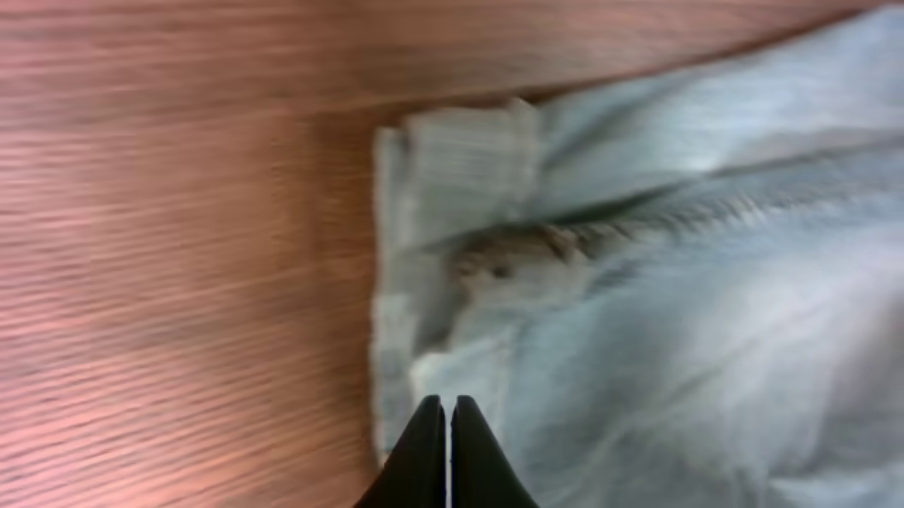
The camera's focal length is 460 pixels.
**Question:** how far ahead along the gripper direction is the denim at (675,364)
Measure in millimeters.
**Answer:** roughly 88 mm

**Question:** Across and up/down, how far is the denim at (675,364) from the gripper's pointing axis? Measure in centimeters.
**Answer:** right: 9.8 cm, down: 5.9 cm

